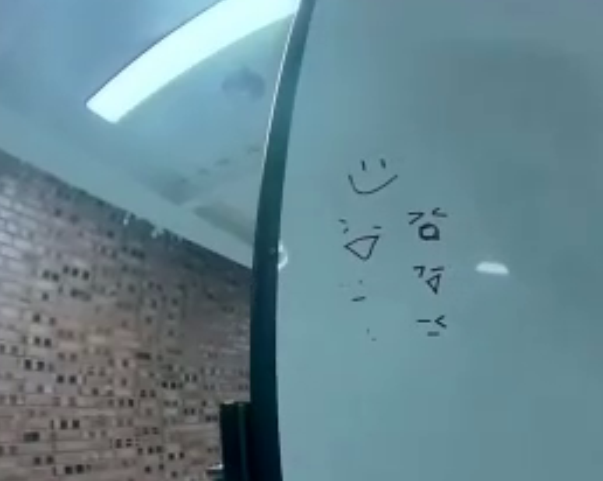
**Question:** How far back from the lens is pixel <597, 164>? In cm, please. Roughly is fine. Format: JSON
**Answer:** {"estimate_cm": 26}

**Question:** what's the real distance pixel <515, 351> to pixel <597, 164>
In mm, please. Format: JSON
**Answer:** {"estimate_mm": 203}

